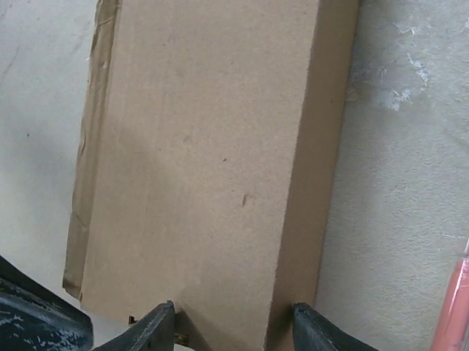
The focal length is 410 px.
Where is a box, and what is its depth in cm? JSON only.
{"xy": [210, 140], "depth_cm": 15.0}
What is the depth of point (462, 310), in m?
0.144
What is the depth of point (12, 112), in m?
0.310
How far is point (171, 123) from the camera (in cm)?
15.9
